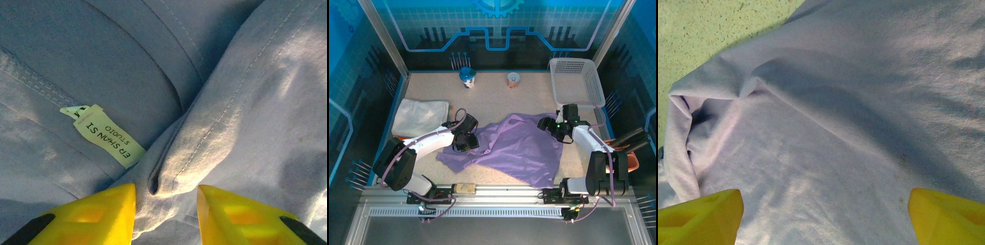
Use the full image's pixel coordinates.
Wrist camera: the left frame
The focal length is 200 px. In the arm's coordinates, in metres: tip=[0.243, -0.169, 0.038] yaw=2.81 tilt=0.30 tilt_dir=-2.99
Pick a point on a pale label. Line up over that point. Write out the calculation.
Pale label: at (104, 133)
Going straight down, the gripper lands at: (162, 187)
Offset right in the image ≈ -0.026 m
Offset up in the image ≈ 0.023 m
Image right, in the arm's axes = (cos(yaw), sin(yaw)) = (cos(2.81), sin(2.81)) = (-0.946, 0.326)
Image up, in the arm's axes = (-sin(yaw), cos(yaw)) = (-0.326, -0.946)
Move = offset right · image right + offset up · image up = -0.026 · (-0.946, 0.326) + 0.023 · (-0.326, -0.946) = (0.017, -0.030) m
Goal = tip + move = (0.243, -0.169) + (0.017, -0.030) = (0.260, -0.199) m
Distance to move = √(0.017² + (-0.030)²) = 0.034 m
Lined up to begin with (within 0.02 m)? 0.034 ≥ 0.02, so no
